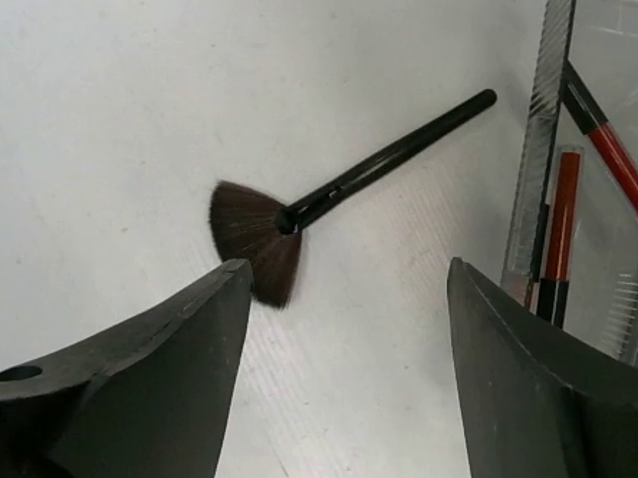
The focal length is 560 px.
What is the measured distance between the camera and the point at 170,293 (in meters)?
0.346

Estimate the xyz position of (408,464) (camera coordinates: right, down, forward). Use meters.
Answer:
(0.053, 0.132, 0.332)

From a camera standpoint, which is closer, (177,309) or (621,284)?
(177,309)

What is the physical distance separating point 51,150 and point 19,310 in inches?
3.87

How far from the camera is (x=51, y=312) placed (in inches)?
13.87

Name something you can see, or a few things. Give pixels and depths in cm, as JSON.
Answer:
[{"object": "red tube", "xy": [627, 178], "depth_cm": 26.5}]

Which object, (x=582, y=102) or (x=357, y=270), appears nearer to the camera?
(x=582, y=102)

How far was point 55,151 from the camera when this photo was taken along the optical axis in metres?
0.353

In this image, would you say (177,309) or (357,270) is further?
(357,270)

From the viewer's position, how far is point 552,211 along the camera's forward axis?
26.2cm

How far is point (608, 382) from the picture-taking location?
0.070 m

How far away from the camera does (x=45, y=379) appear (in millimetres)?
77

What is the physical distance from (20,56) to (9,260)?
0.409ft

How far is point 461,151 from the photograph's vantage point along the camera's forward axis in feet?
1.086

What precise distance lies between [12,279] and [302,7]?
0.240m

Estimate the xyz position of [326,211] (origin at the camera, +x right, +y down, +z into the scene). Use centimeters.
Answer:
(0.5, -1.6, 33.2)

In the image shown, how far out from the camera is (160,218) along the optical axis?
0.347 m

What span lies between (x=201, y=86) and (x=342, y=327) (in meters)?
0.169
